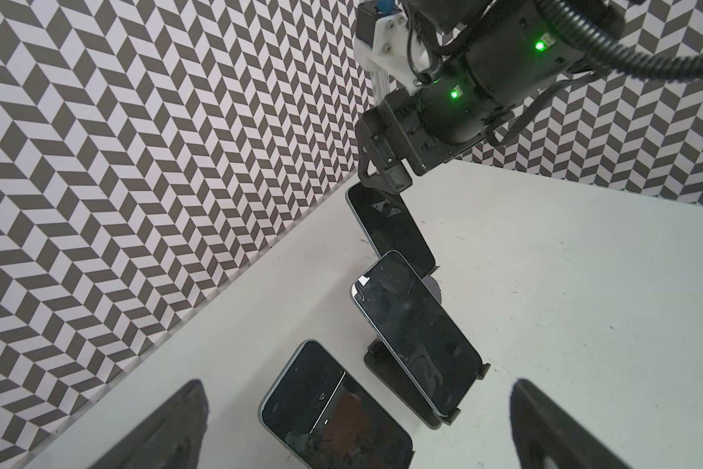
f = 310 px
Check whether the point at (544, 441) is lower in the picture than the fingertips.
Yes.
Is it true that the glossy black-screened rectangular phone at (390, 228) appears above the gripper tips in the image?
Yes.
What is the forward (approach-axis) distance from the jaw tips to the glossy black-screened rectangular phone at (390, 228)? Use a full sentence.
Looking down the gripper's axis, the fingertips are behind the glossy black-screened rectangular phone at (390, 228) by 30.4 centimeters.
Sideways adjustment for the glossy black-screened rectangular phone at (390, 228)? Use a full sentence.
To be in line with the glossy black-screened rectangular phone at (390, 228), the fingertips should slide 5.9 centimeters right.
